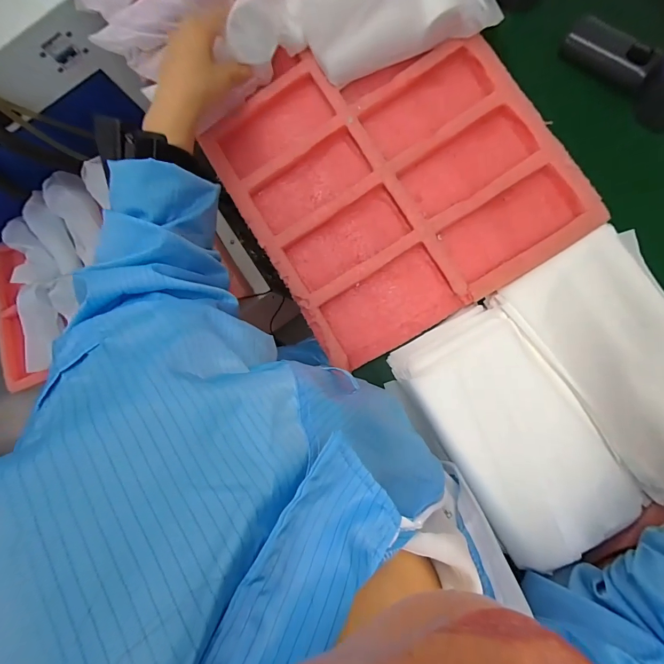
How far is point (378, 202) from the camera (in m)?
0.397
